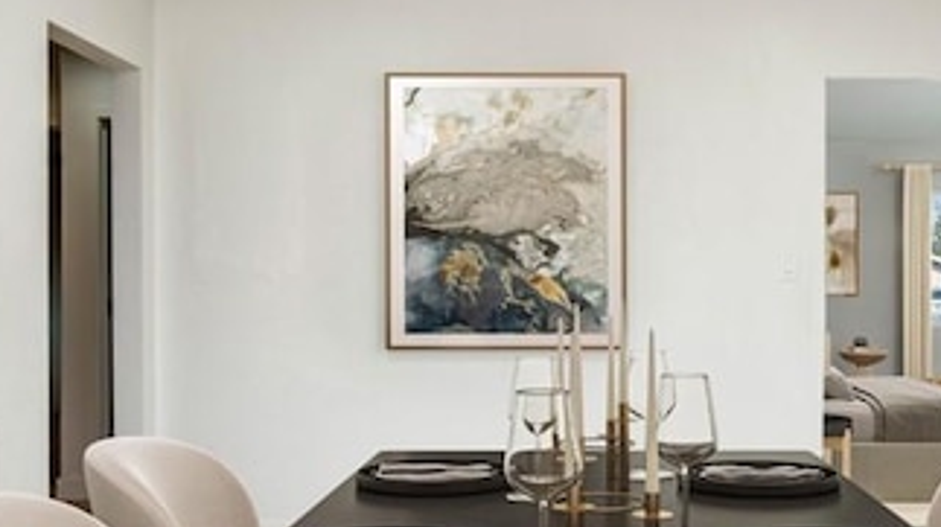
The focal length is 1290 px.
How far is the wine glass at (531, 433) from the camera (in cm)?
180.2
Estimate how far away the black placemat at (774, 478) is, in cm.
240.8
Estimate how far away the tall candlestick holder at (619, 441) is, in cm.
214.6
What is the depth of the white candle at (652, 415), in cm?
173.7
